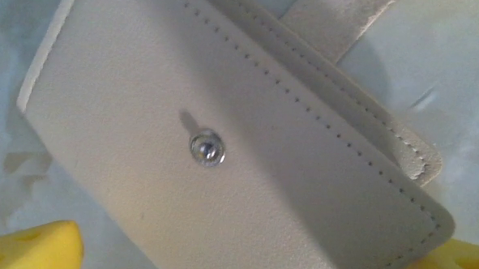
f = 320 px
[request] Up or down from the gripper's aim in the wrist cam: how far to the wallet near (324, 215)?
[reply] up by 21 millimetres
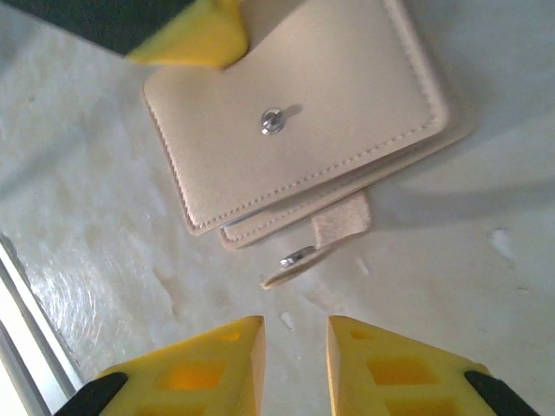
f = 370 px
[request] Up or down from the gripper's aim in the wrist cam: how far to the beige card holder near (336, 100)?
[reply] up by 48 millimetres
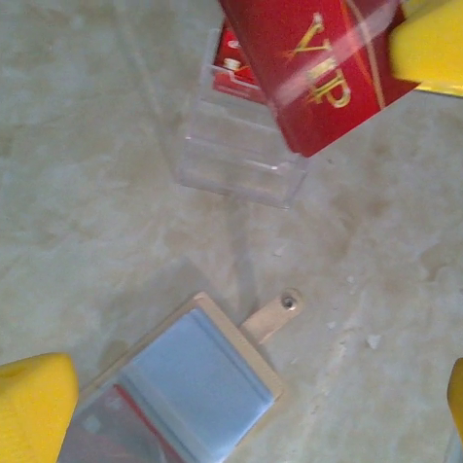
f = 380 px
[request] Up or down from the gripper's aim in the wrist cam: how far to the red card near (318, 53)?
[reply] up by 71 millimetres
